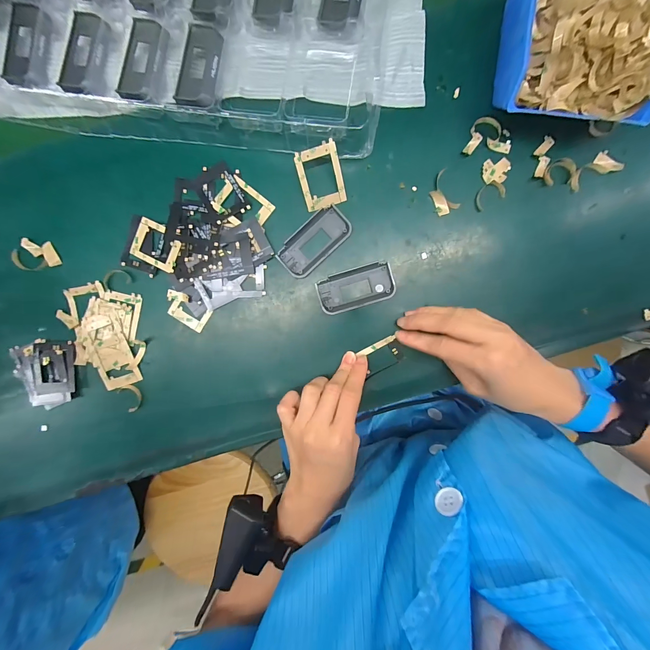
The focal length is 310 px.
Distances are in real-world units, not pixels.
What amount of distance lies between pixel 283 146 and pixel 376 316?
0.622 feet

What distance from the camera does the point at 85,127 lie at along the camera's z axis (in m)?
0.307

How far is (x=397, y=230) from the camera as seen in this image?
306mm

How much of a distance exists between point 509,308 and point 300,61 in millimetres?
315

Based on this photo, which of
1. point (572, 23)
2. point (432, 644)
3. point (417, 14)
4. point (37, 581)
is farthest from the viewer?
point (37, 581)

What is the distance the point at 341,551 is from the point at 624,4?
0.451 meters

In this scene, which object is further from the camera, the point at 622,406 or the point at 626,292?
the point at 626,292

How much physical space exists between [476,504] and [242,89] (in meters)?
0.402

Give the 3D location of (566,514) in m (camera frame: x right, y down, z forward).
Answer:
(0.159, 0.125, 0.202)

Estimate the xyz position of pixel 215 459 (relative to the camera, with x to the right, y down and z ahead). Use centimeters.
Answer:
(-22.2, 27.3, 62.1)

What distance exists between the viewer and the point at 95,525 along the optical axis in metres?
0.472

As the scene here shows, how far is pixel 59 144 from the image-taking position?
0.307 m

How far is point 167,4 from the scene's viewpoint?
290mm

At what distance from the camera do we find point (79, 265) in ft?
1.043

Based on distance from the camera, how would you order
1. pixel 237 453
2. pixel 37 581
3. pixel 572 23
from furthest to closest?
pixel 237 453, pixel 37 581, pixel 572 23

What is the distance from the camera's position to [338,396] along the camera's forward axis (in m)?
0.280

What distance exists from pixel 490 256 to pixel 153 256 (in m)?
0.339

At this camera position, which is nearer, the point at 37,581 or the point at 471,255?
the point at 471,255

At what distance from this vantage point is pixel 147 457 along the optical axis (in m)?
0.331

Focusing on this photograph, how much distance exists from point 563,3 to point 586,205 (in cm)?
16.5

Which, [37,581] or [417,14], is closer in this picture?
[417,14]

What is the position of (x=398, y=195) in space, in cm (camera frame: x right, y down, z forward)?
(7.3, -12.9, 30.4)

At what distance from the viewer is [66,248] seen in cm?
31.6
